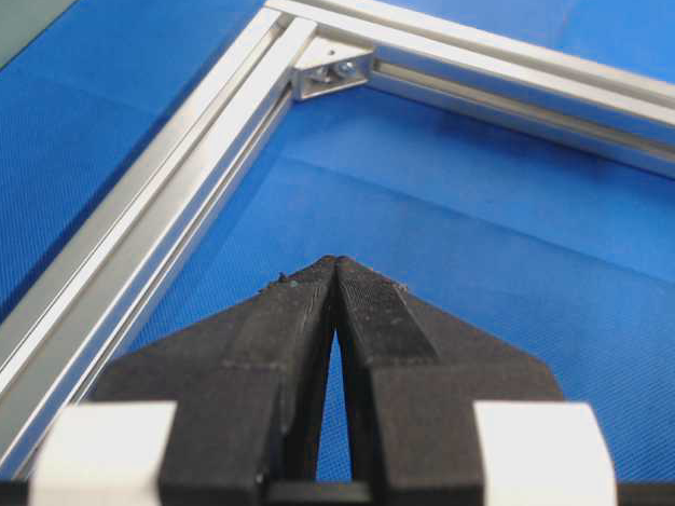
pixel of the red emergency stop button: Not in this picture.
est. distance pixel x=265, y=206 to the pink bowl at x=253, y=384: Not in frame.
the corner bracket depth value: 31.4 cm.
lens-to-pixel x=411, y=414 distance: 7.0 cm.
